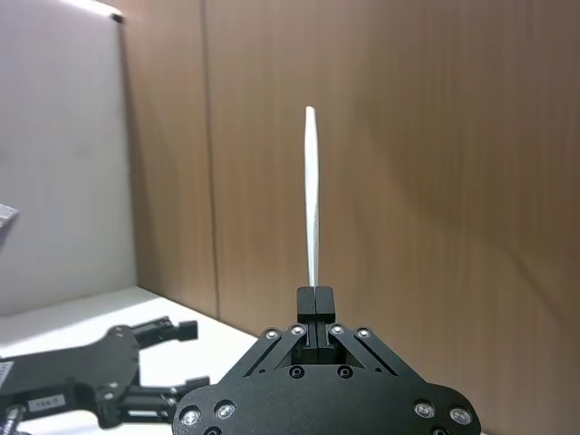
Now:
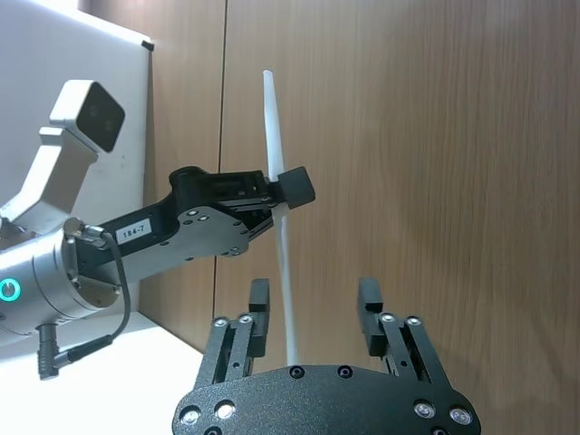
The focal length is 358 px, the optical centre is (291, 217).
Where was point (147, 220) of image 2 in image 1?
moved
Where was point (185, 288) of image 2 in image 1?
[185, 256]
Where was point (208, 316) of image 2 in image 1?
[212, 280]
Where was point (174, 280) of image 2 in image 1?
[172, 250]
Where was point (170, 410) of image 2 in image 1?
[192, 362]
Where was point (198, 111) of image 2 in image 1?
[180, 83]
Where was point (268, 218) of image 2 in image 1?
moved
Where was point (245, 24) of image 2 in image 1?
out of view
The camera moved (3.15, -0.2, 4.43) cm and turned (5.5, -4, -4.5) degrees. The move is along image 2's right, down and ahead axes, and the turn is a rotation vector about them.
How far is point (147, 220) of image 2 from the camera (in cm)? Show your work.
In image 1: it moved, so can't triangulate
Depth: about 19.5 cm
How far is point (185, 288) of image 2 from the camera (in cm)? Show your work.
In image 1: (185, 256)
Lens distortion: small
Without the rotation = (185, 256) rotated by (-5.5, 4, 4.5) degrees = (206, 283)
Parallax in x = 206 - 185 = 21 px
Pixels from centre = 206 - 291 = -85 px
Depth = (focal length * move right - pixels from centre * move ahead) / parallax = (358 * 3.15 - (-85) * 4.43) / 21 = (1127.7 - (-376.55)) / 21 = 1504.25 / 21 = 71.6 cm
